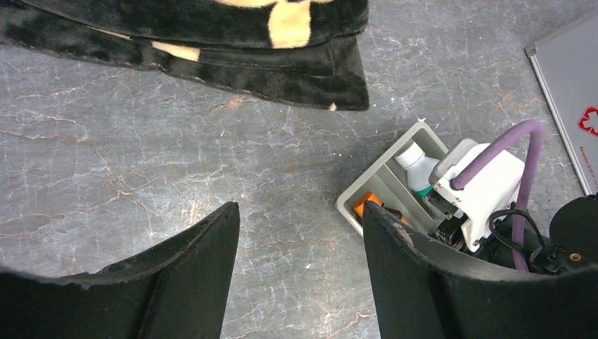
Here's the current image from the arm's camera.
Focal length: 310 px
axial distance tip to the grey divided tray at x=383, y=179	5.5 in
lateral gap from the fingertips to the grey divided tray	Right 3.8 in
